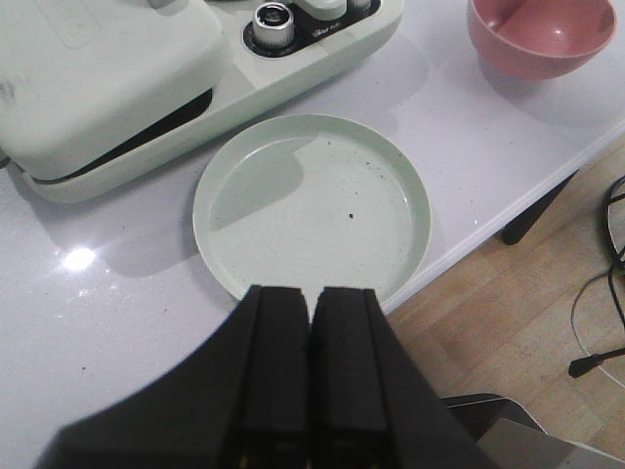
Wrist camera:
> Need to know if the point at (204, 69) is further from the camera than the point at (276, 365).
Yes.
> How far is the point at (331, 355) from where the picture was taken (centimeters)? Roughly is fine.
9 centimetres.
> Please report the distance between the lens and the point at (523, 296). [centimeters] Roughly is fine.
120 centimetres.
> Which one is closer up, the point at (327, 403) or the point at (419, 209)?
The point at (327, 403).
